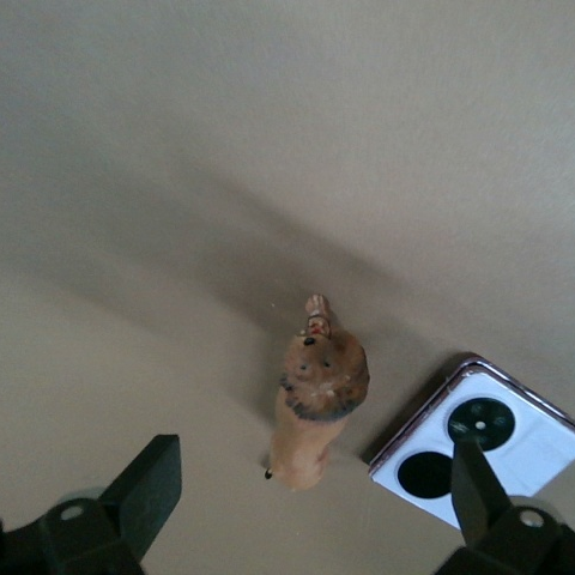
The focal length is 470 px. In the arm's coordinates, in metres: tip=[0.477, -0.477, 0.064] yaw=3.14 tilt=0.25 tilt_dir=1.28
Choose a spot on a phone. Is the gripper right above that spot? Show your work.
Phone: at (525, 446)
Spot straight below the gripper: (323, 434)
Gap right in the picture ≈ 0.093 m
Gap up in the picture ≈ -0.033 m
Picture right, in the arm's axes = (cos(yaw), sin(yaw)) = (cos(3.14), sin(3.14)) = (-1.000, 0.002)
Picture up, in the arm's axes = (-sin(yaw), cos(yaw)) = (-0.002, -1.000)
Move = gap right · picture right + gap up · picture up = 0.093 · (-1.000, 0.002) + (-0.033) · (-0.002, -1.000) = (-0.093, 0.033) m
Target = tip + move = (0.477, -0.477) + (-0.093, 0.033) = (0.384, -0.444) m
Length of the move = √((-0.093)² + 0.033²) = 0.099 m
Lined up (within 0.02 m)? 0.099 ≥ 0.02, so no
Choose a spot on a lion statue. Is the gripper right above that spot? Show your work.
Lion statue: at (313, 407)
Spot straight below the gripper: (323, 434)
Gap right in the picture ≈ 0.000 m
Gap up in the picture ≈ 0.026 m
Picture right, in the arm's axes = (cos(yaw), sin(yaw)) = (cos(3.14), sin(3.14)) = (-1.000, 0.002)
Picture up, in the arm's axes = (-sin(yaw), cos(yaw)) = (-0.002, -1.000)
Move = gap right · picture right + gap up · picture up = 0.000 · (-1.000, 0.002) + 0.026 · (-0.002, -1.000) = (0.000, -0.026) m
Target = tip + move = (0.477, -0.477) + (0.000, -0.026) = (0.477, -0.503) m
Length of the move = √(0.000² + (-0.026)²) = 0.026 m
Lined up (within 0.02 m)? 0.026 ≥ 0.02, so no
